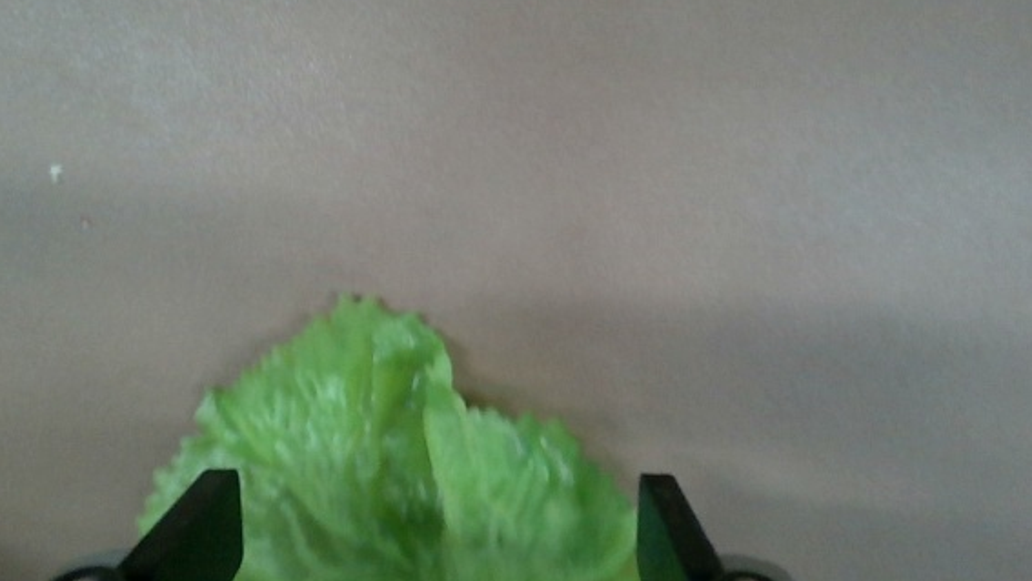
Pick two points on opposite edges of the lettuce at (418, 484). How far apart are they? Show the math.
True size ≈ 11.2 cm
Edge pixels: (155, 484), (612, 484)
Size in pixels = 612 - 155 = 457 px
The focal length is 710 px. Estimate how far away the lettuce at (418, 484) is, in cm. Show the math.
Distance from the camera = focal length × true size / size in pixels = 710 × 11.2 / 457 = 17.4 cm
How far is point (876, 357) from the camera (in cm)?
17.2
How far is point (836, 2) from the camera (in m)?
0.168
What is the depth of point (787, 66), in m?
0.169
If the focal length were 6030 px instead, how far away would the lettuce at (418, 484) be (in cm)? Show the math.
Distance from the camera = focal length × true size / size in pixels = 6030 × 11.2 / 457 = 147.8 cm
